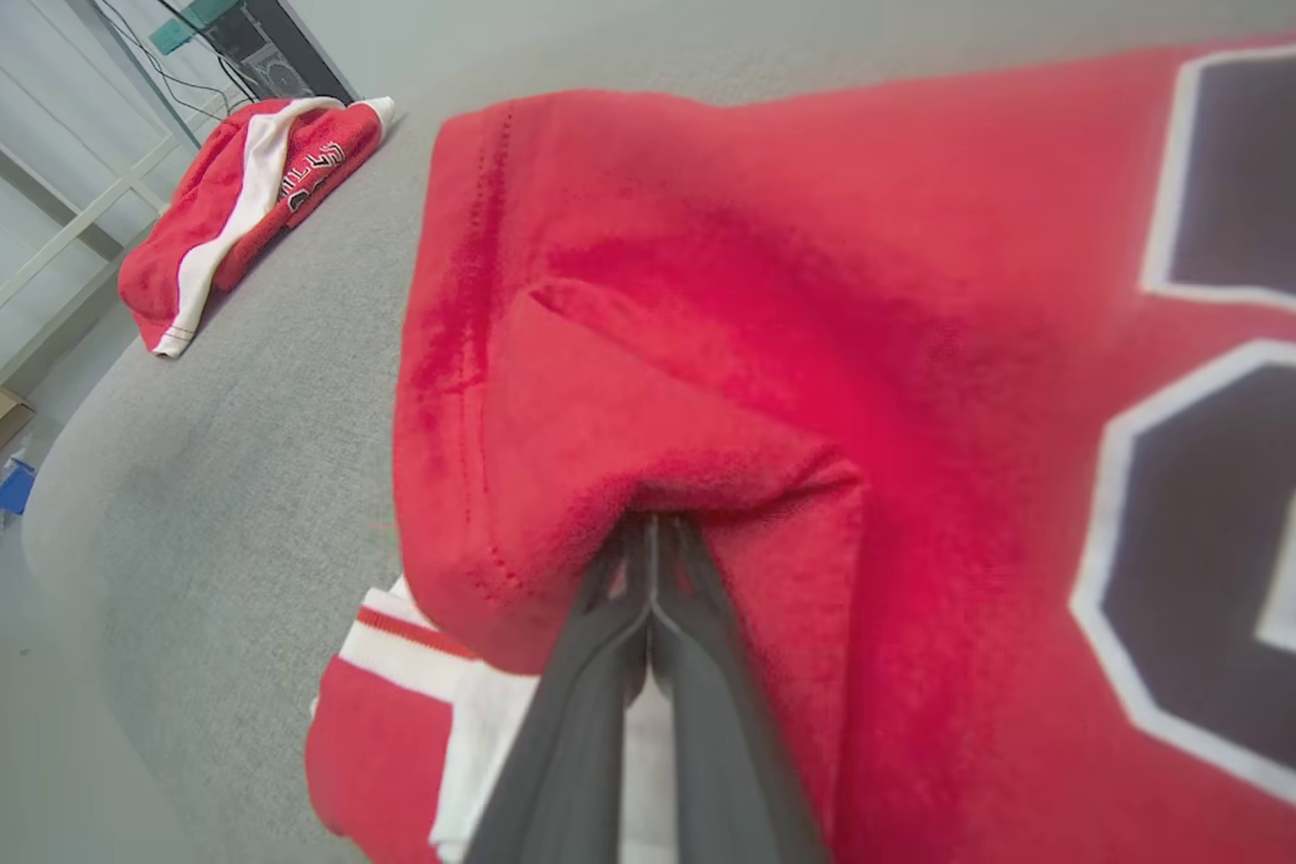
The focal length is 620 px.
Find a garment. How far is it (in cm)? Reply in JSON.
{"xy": [284, 149], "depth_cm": 37.2}
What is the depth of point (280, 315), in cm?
28.5
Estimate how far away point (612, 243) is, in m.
0.122
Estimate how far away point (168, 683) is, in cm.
18.9
